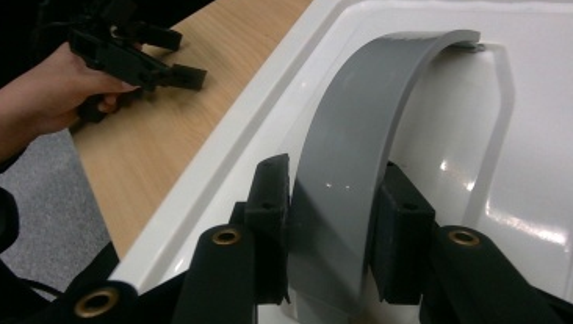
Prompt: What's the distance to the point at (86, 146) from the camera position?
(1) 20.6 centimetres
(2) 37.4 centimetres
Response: 2

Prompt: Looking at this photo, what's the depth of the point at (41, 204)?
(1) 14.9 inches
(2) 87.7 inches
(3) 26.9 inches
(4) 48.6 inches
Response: 4

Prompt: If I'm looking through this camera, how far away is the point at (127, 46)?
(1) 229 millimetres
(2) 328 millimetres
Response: 2

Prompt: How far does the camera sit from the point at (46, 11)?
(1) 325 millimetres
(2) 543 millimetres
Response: 1

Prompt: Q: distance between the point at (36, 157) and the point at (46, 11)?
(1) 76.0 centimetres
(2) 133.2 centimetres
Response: 2

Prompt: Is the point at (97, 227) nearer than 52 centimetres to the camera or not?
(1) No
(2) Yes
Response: 1

